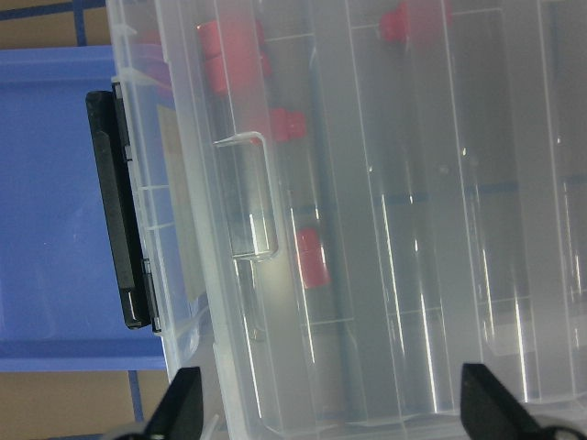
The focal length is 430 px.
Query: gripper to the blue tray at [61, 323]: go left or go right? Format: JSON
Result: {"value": "left"}
